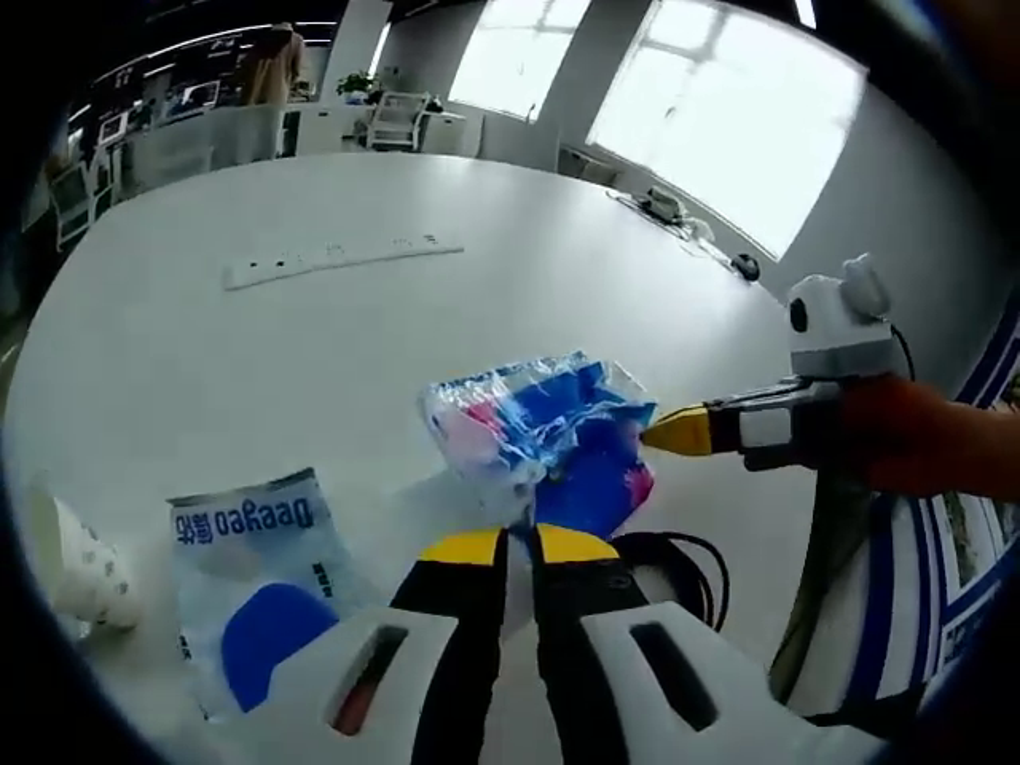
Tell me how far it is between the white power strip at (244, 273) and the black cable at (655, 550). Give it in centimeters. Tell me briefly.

Straight line: 44.2 centimetres.

